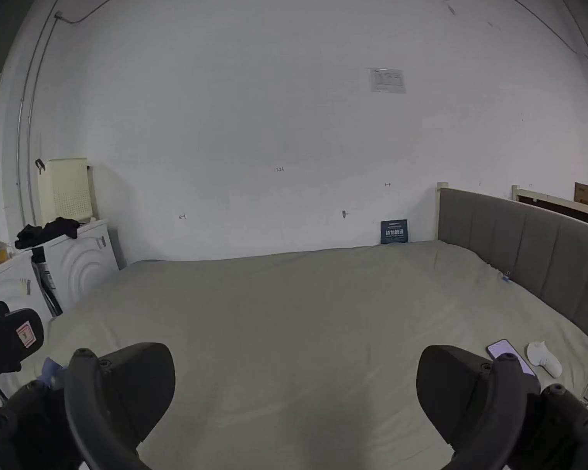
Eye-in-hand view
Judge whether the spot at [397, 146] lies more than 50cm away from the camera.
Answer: Yes.
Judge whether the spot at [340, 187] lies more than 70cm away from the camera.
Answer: Yes.
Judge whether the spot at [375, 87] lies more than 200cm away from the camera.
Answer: No.
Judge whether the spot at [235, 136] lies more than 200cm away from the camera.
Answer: No.
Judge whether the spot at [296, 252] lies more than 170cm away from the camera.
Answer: No.
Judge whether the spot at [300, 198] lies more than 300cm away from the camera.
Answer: No.
